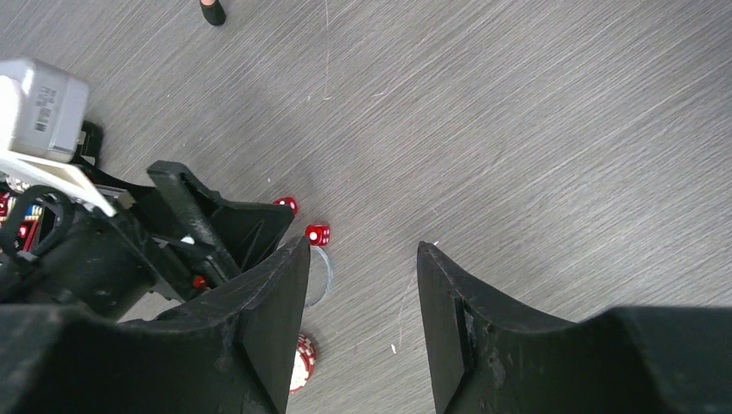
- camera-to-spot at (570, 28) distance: 0.289 meters.
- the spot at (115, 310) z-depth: 0.204 meters.
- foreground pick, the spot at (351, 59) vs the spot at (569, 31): The spot at (569, 31).
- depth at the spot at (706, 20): 0.265 meters.
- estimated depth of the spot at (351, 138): 0.339 meters.
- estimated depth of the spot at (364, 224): 0.335 meters.
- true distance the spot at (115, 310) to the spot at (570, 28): 0.367 meters.
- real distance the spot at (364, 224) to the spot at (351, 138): 0.079 meters.
